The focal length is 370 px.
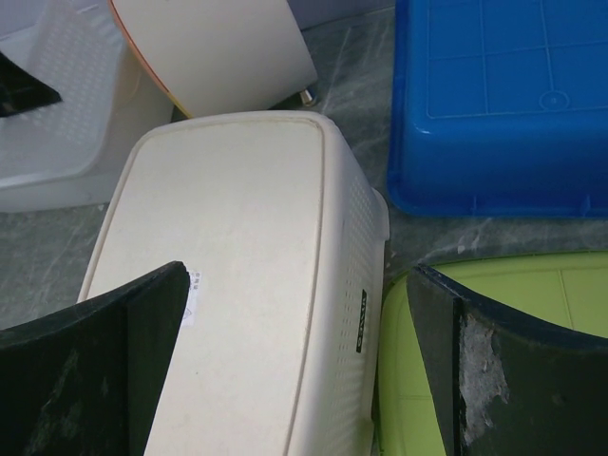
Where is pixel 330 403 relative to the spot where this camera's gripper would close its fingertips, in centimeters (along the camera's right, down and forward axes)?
(1.7, 11.0, 11.6)

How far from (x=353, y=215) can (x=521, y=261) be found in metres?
0.162

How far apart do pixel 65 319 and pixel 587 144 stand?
0.398 m

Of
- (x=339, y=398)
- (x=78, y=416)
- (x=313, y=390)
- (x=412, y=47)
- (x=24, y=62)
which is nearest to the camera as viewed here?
(x=78, y=416)

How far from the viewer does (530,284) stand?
32.9cm

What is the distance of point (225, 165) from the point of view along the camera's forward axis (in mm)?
340

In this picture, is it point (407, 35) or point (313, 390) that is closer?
point (313, 390)

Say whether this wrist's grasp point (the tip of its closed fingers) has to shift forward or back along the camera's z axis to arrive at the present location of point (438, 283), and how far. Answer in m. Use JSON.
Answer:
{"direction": "back", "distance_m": 0.030}

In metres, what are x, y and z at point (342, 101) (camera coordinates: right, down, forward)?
(0.047, -0.187, 0.561)

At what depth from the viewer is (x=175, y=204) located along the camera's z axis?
344 millimetres

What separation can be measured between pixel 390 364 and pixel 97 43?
0.688 metres

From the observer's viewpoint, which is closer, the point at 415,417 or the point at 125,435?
the point at 125,435

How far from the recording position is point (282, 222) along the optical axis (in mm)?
300

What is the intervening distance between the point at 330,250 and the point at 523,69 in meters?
0.256

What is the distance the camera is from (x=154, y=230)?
34.2 cm

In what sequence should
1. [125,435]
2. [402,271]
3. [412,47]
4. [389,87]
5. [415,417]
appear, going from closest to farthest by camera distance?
[125,435] → [415,417] → [412,47] → [402,271] → [389,87]

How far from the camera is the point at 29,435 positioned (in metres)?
0.068

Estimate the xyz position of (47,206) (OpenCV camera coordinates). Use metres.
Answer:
(-0.475, -0.034, 0.667)

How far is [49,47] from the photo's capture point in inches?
25.88

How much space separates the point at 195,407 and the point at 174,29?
36.2 centimetres

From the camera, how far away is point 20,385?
62mm

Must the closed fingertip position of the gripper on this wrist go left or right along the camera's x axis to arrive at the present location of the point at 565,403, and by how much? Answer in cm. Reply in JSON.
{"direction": "right", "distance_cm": 4.6}

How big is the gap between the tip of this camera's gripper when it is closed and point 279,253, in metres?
0.143

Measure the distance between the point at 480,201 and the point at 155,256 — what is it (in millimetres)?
348

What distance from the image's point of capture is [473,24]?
38.1 cm

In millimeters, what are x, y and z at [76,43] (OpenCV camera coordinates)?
(-408, -316, 641)

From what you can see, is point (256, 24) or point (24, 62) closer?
point (256, 24)
